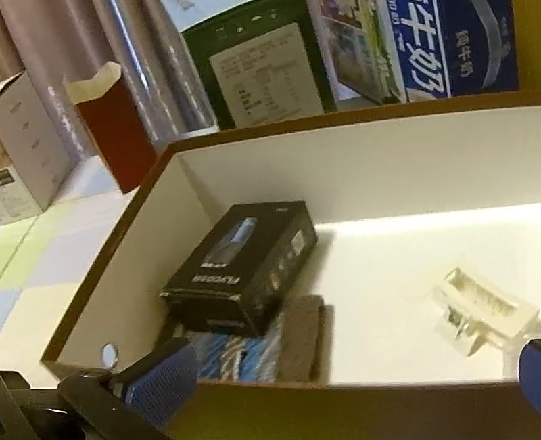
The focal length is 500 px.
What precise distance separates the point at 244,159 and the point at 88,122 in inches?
10.16

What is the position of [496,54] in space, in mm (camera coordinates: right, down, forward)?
(214, -162, 436)

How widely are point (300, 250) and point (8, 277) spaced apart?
0.429 meters

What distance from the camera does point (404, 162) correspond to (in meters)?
0.414

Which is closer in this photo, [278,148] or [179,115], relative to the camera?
[278,148]

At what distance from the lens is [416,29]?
451 millimetres

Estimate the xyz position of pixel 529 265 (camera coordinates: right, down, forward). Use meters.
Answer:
(0.204, 0.037, 0.364)

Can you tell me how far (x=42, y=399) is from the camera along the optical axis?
0.084m

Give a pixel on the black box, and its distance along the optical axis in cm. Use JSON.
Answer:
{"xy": [242, 269], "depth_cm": 38.8}

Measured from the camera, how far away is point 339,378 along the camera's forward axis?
35.3 centimetres

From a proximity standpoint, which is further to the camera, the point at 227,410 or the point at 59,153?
the point at 59,153

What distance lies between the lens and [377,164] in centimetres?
42.1

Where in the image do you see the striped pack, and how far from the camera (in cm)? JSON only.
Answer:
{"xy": [252, 353], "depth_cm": 37.0}

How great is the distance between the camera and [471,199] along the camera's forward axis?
0.420 metres

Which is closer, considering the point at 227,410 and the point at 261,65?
the point at 227,410

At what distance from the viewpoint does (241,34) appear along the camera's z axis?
0.463m

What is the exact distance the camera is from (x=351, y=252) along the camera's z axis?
444 millimetres

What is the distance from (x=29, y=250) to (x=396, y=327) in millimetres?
520

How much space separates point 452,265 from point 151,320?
0.247m
